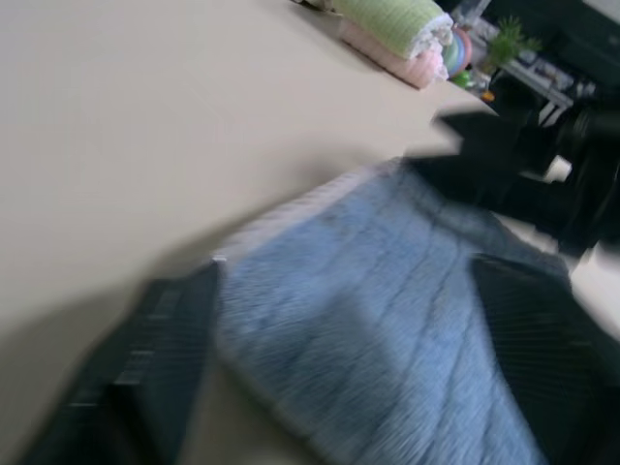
Question: Of the point at (360, 48) and the point at (451, 438), which lies nearer to the camera? Use a full sentence.
Answer: In the comparison between the point at (360, 48) and the point at (451, 438), the closer to the camera is the point at (451, 438).

Question: I want the depth gap: how far behind the point at (551, 304) is the point at (430, 263)? Use a full sentence.
Answer: The additional distance from the camera to the point at (430, 263), beyond the point at (551, 304), is 9.0 centimeters.

Question: From the camera's point of view, is the point at (448, 414) or the point at (467, 242) farther away? Use a full sentence.
Answer: From the camera's viewpoint, the farther of the point at (467, 242) and the point at (448, 414) is the point at (467, 242).

